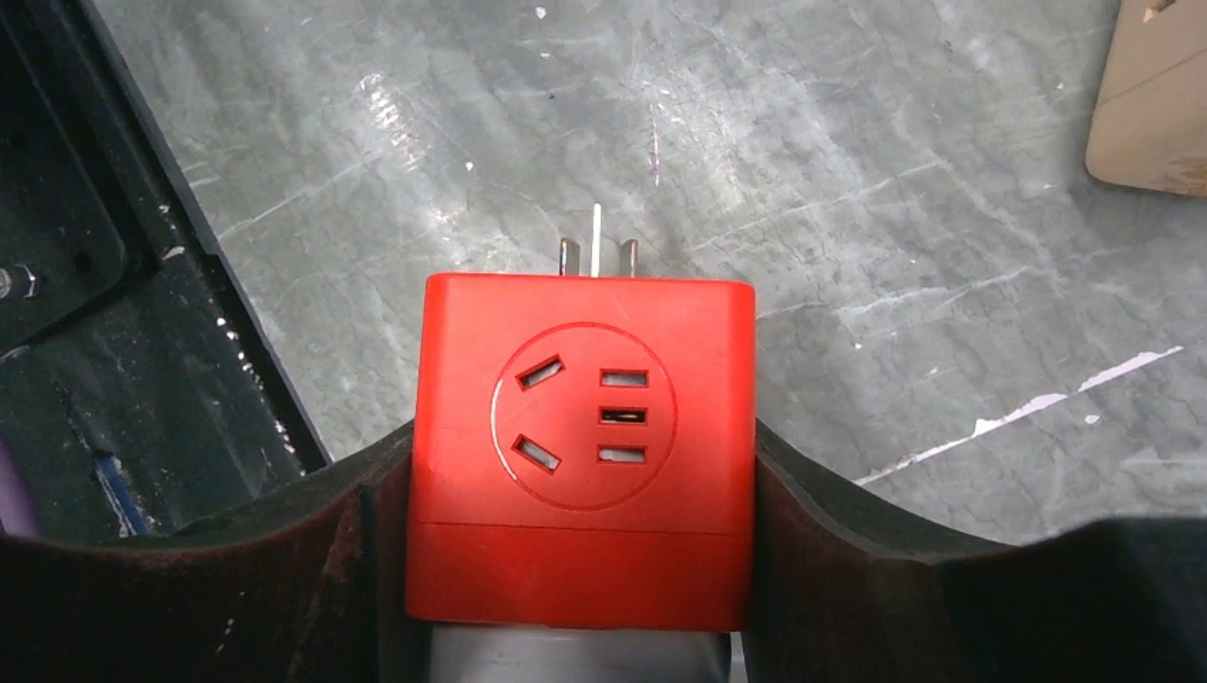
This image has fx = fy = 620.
<question>gripper aperture needed for the red plug at pixel (580, 527)? Answer in centimetres. Round it.</question>
<answer>roughly 6 centimetres</answer>
<question>The red plug at pixel (580, 527) — depth? Answer in centimetres. Round it.</question>
<answer>roughly 10 centimetres</answer>
